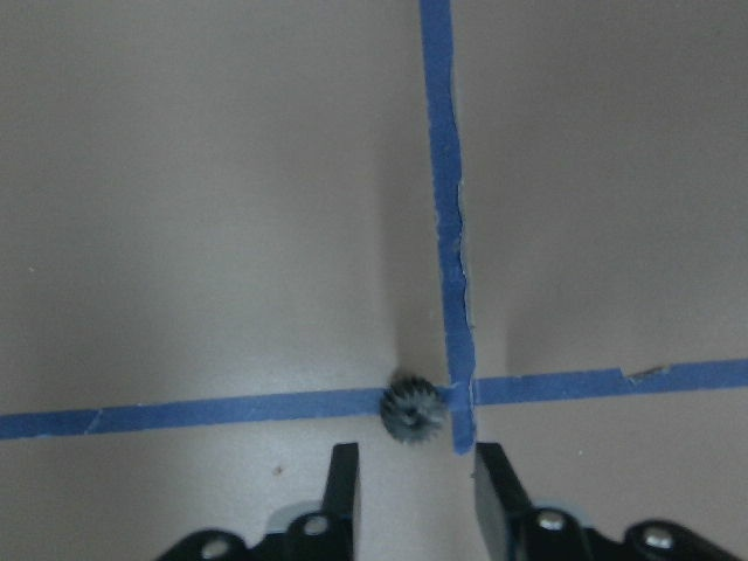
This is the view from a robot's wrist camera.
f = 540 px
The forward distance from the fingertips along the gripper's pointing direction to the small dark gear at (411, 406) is 3 centimeters.
